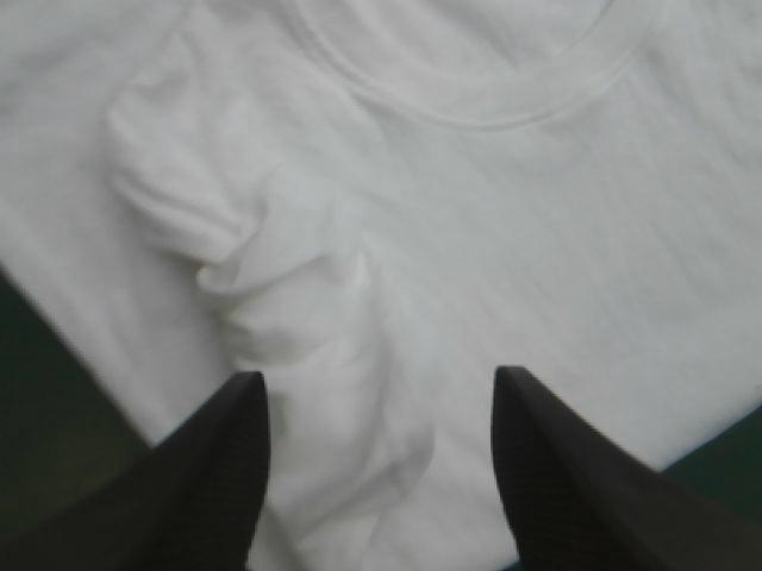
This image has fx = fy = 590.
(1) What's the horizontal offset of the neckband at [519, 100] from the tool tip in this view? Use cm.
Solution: right: 6.4 cm
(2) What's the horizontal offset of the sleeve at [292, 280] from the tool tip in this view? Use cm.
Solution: left: 3.6 cm
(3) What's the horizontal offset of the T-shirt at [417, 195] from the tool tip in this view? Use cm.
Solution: right: 1.8 cm
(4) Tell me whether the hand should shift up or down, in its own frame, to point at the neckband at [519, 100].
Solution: up
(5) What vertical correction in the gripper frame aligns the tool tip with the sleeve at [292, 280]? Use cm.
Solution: down: 2.7 cm
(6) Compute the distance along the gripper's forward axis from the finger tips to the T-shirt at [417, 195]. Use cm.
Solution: 14.9 cm
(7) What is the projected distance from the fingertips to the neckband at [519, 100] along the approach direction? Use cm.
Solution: 16.8 cm
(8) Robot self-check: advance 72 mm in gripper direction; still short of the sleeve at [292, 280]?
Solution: yep
